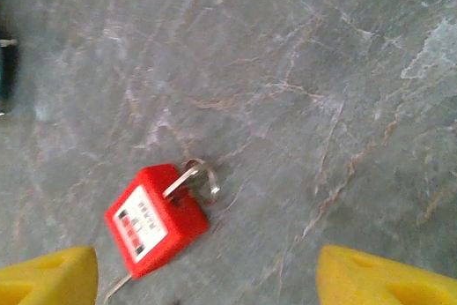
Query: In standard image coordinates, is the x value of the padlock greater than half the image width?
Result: No.
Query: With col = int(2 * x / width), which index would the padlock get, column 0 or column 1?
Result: Column 0.
